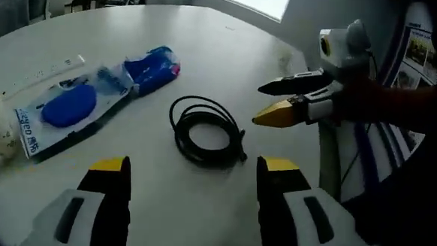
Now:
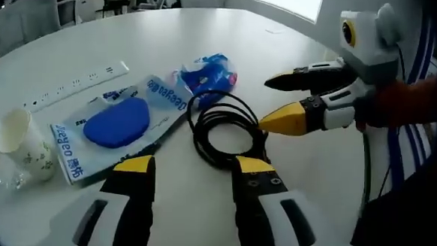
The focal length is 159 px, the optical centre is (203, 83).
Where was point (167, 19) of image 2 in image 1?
[131, 15]
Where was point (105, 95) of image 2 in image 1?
[61, 83]
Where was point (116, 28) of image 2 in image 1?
[82, 22]
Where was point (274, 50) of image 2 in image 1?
[227, 44]
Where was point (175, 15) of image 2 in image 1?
[139, 11]
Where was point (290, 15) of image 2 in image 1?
[256, 14]
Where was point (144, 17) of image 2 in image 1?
[109, 13]
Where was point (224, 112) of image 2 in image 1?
moved
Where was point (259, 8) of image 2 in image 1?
[225, 7]
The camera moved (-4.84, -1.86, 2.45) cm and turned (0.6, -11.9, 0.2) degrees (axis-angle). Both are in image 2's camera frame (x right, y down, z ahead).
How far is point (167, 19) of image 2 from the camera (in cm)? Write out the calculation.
In image 1: (131, 15)
Lens distortion: too large to triangulate
Estimated depth: about 64.6 cm
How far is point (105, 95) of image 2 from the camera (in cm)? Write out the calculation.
In image 1: (61, 83)
Lens distortion: too large to triangulate
Estimated depth: about 24.6 cm
